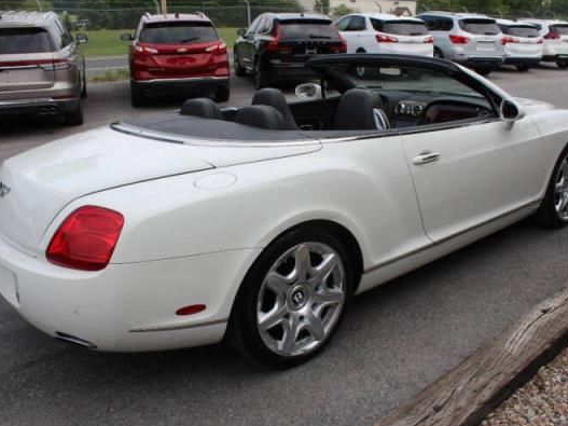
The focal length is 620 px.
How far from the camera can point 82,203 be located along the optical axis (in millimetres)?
2445

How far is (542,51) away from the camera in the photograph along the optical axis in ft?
67.6

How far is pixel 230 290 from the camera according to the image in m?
2.52

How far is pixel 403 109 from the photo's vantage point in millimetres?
4526

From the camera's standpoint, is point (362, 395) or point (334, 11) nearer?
point (362, 395)

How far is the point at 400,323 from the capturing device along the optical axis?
11.0 feet

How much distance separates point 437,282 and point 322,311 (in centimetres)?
117

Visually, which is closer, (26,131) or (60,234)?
(60,234)

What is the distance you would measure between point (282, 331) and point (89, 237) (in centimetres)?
97

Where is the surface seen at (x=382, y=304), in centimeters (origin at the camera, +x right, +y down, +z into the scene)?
(57, 53, 359)

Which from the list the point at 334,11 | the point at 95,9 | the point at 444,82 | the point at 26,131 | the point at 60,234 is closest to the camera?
the point at 60,234

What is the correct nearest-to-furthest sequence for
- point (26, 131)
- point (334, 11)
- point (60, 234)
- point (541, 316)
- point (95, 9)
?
point (60, 234) < point (541, 316) < point (26, 131) < point (95, 9) < point (334, 11)

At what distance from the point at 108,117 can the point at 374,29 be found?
8329mm

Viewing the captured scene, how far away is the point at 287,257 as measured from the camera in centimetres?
273

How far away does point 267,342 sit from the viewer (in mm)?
2746

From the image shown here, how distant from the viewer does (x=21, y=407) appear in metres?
2.63

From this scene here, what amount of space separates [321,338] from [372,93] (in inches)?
58.9

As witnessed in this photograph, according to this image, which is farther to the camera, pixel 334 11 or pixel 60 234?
pixel 334 11

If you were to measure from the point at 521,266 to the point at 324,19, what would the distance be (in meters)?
9.67

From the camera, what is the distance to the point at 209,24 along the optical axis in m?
10.9

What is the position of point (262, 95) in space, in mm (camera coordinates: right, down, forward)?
(-126, -691, 3651)

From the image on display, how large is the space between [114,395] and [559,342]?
2019 millimetres

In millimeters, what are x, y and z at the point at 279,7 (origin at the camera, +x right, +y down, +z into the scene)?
(-230, -11122, 33539)
